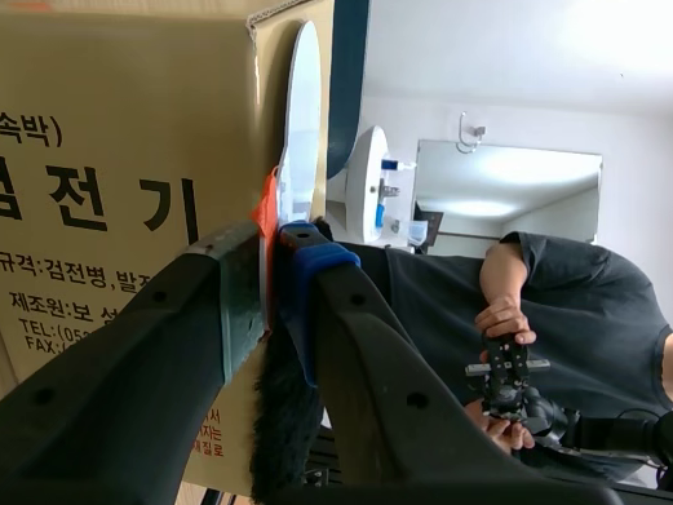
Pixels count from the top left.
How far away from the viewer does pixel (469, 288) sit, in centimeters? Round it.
112

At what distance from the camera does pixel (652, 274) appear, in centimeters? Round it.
242

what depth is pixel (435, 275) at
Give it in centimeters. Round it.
116

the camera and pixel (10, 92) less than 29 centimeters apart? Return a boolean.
True

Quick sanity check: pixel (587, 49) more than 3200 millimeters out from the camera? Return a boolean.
False

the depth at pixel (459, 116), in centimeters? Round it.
257

